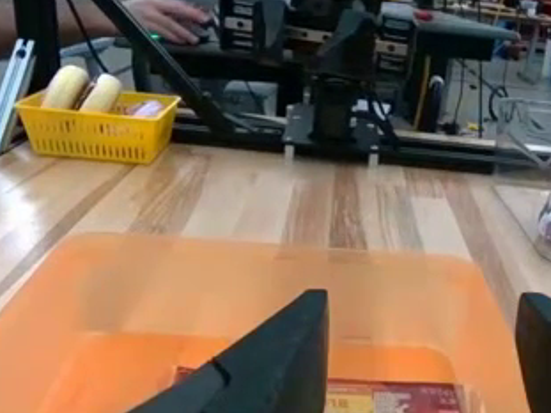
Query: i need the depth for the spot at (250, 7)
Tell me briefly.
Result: About 55.6 centimetres from the camera.
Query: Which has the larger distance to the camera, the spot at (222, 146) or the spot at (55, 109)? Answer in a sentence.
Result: The spot at (222, 146) is more distant.
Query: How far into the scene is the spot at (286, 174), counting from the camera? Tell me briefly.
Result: 68.5 centimetres.
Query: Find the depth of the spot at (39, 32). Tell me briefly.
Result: Somewhere near 73.5 centimetres.
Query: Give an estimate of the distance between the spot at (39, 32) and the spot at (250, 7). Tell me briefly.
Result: Just about 31.1 centimetres.
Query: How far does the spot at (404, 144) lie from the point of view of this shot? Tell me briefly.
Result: Estimated at 77.8 centimetres.
